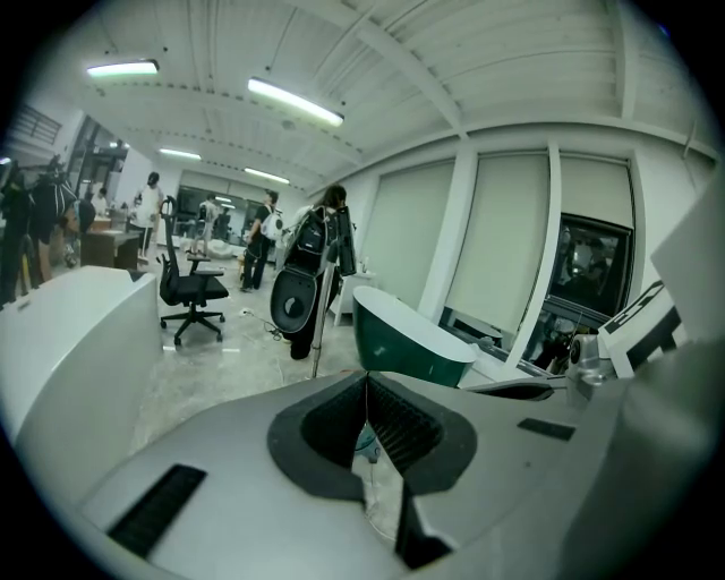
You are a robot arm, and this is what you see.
Distance from camera to point (475,230): does it exceed 0.82 m? Yes.
Give the depth of point (386,271) relative to the camera. Reply in plain English. Approximately 2.57 m.
Is the gap between the camera and point (443,236) smaller than 2.8 m? Yes.
Taking point (347,137) as the reference, how far behind it is point (238,160) in depth? Reply in plain English. 0.76 m, approximately.
Quick sanity check: point (377,344) more than 2 m out from the camera? No.
What's the spatial distance between point (377,344) and point (443,236)? Reply in plain English. About 1.32 m apart.
Please tell me the depth of point (374,199) as seen from the camera. Reply in plain English. That's 2.97 m.
Checking: how far is point (374,199) from point (238,160)? Reply in plain English. approx 3.67 m
